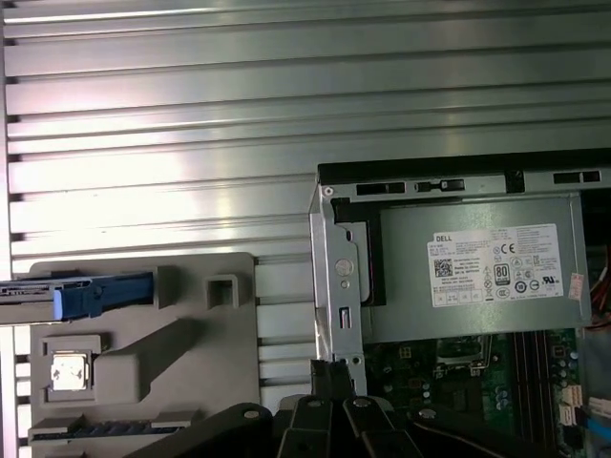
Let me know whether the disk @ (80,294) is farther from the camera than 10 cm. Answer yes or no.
Yes.
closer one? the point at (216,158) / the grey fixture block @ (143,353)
The grey fixture block @ (143,353).
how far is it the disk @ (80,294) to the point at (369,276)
Around 17 cm.
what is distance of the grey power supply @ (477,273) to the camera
Around 22 cm.
